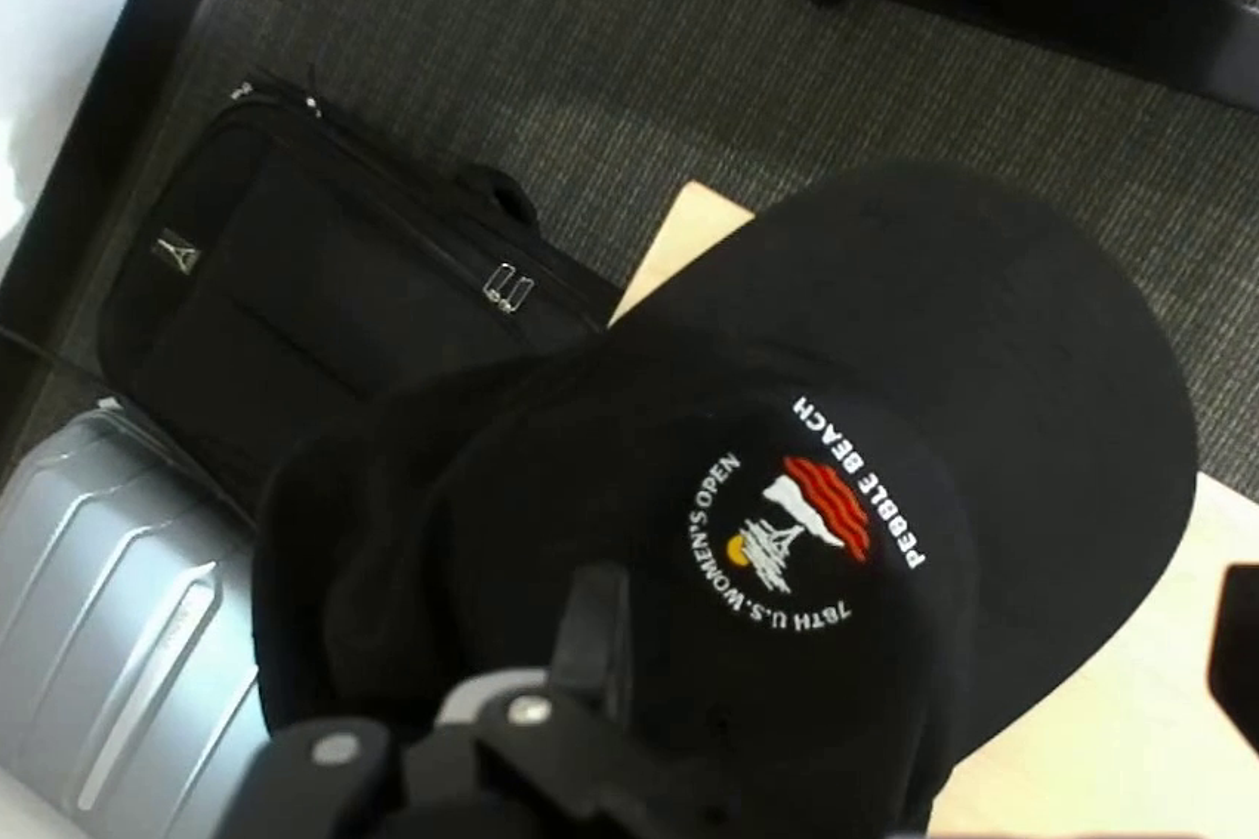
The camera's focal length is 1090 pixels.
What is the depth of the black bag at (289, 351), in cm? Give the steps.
Real size ≈ 34.1 cm
Opposite edges: (190, 460), (450, 178)
Size in the image = √((450 − 190)² + (460 − 178)²) = 384 px
Depth = focal length × real size / size in the image = 1090 × 34.1 / 384 = 96.8 cm
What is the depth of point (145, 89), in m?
1.155
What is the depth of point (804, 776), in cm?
27.4
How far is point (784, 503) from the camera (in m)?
0.266
